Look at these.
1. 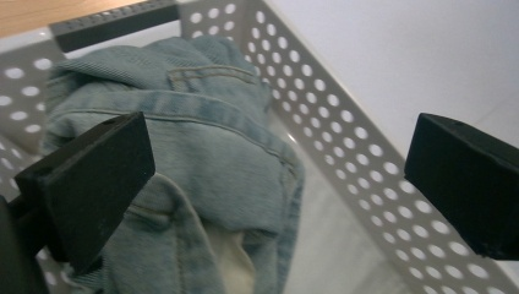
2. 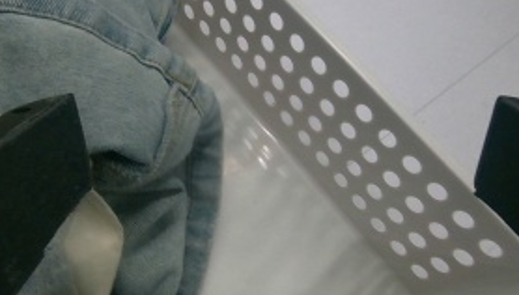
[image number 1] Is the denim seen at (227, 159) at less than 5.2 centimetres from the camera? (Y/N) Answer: N.
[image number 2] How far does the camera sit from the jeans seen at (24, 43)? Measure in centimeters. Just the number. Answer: 12.6
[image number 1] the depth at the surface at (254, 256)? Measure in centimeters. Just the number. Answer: 14.8
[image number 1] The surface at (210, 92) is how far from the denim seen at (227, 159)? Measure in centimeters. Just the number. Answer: 4.1
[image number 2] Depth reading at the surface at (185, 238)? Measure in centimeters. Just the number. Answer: 19.3
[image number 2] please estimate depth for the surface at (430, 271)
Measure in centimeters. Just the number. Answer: 19.8
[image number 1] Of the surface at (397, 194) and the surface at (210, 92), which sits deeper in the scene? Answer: surface at (397, 194)
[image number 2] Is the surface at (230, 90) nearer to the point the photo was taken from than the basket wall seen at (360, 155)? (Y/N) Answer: N.
